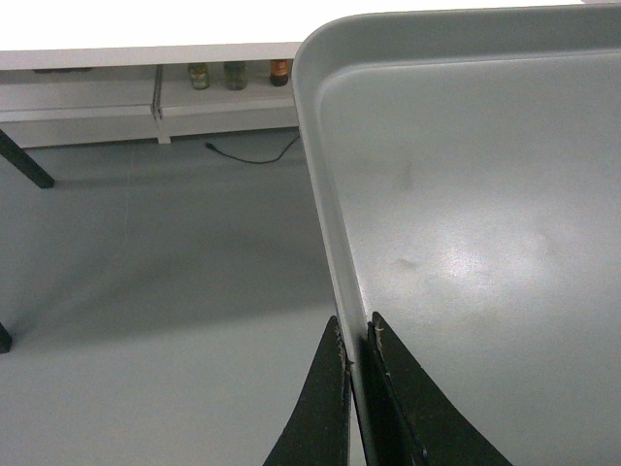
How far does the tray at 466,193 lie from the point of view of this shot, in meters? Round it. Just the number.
0.13
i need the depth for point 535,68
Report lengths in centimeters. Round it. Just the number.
16
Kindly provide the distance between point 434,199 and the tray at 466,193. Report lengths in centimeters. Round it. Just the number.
1
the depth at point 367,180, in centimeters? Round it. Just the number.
13
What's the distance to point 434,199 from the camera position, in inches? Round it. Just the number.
5
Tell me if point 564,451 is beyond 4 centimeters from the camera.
yes
